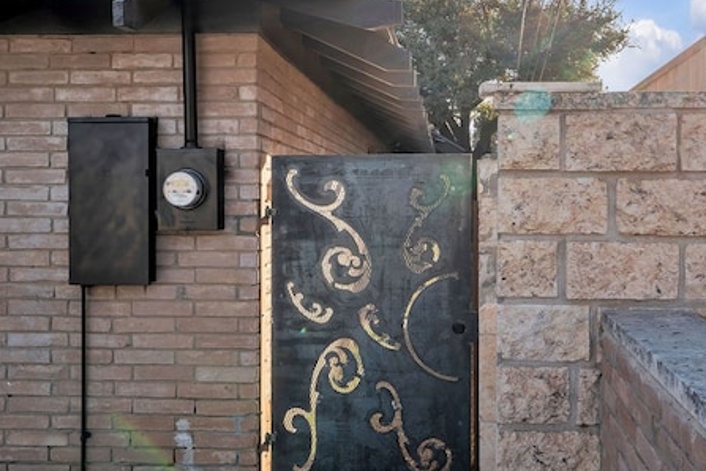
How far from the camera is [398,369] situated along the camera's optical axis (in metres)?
4.17

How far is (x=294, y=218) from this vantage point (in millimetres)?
4236

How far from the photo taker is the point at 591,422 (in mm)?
2464

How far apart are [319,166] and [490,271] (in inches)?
41.9

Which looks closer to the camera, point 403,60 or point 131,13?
point 131,13

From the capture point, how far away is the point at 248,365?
13.5 feet

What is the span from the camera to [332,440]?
13.8ft

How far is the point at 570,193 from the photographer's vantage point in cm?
246

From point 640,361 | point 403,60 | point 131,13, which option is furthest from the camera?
point 403,60

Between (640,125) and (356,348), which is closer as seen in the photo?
(640,125)

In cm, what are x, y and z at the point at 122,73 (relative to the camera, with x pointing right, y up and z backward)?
(-120, 85, -418)

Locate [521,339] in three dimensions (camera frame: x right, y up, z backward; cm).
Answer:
(55, -33, -249)

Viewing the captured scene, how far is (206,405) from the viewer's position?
416 cm

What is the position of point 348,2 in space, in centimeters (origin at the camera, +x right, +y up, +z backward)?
(-2, 114, -382)

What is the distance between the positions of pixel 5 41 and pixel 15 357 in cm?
167

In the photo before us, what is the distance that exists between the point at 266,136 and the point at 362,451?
1771mm

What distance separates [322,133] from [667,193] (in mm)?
4159

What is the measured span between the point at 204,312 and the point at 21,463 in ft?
4.18

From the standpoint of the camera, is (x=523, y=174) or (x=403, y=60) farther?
(x=403, y=60)

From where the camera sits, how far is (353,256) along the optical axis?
13.7 feet

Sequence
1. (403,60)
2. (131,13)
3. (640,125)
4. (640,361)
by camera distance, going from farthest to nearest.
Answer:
(403,60), (131,13), (640,125), (640,361)

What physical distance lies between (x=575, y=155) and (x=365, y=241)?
6.08ft

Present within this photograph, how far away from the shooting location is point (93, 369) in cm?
423
